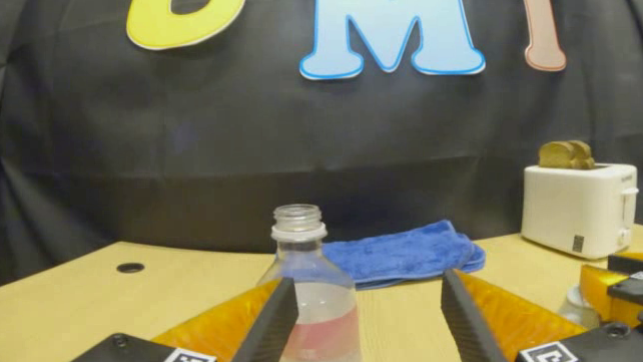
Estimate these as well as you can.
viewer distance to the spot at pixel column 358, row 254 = 520 millimetres
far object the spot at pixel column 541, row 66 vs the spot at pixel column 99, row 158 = the spot at pixel column 99, row 158
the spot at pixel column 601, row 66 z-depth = 504 millimetres
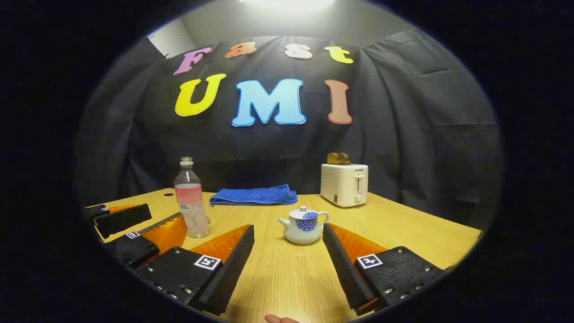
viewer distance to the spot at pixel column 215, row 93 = 588 millimetres
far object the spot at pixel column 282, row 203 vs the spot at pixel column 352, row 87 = the spot at pixel column 352, row 87
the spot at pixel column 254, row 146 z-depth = 557 millimetres
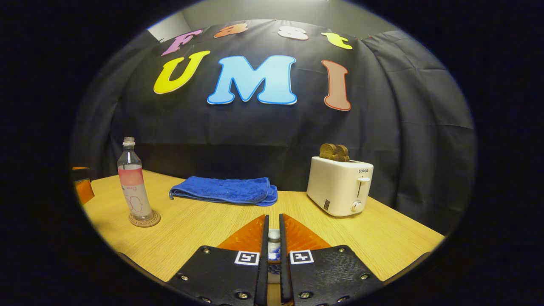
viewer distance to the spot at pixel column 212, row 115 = 462 millimetres
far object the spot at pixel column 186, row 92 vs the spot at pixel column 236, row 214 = the spot at pixel column 186, row 92
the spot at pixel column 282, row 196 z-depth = 467 millimetres
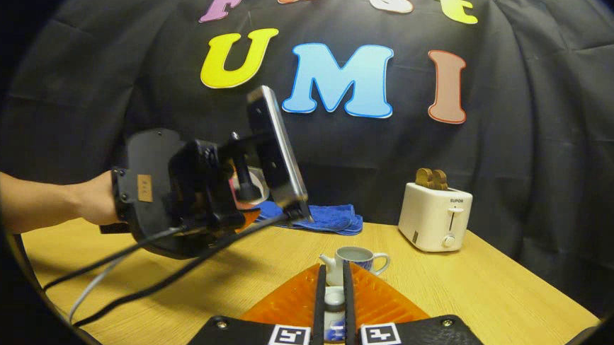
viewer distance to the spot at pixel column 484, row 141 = 597 millimetres
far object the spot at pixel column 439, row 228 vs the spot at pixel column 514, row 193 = the spot at pixel column 514, row 193
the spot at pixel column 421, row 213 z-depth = 469 millimetres
